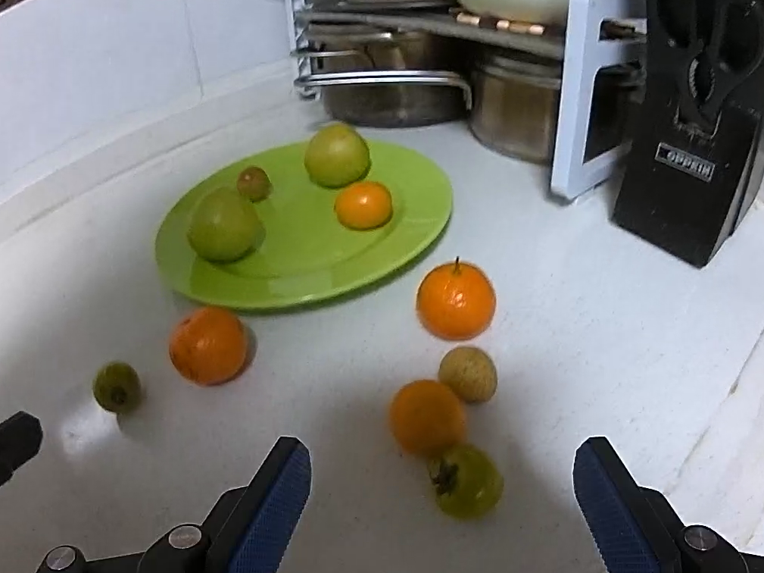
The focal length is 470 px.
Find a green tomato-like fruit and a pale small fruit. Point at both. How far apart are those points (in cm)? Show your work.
Green tomato-like fruit: pixel (468, 481), depth ≈ 16.5 cm
Pale small fruit: pixel (468, 373), depth ≈ 20.6 cm
Offset in the image plane ≈ 3.6 cm
Depth offset = 20.6 - 16.5 = 4.1 cm
Total distance = √(offset in the image plane² + depth offset²) = √(3.6² + 4.1²) = 5.5 cm
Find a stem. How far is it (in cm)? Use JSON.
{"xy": [456, 266], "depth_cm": 23.1}
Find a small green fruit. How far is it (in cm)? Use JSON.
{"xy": [116, 386], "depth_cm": 19.5}
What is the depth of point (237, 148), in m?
0.450
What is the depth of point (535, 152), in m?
0.390
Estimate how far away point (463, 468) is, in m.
0.167
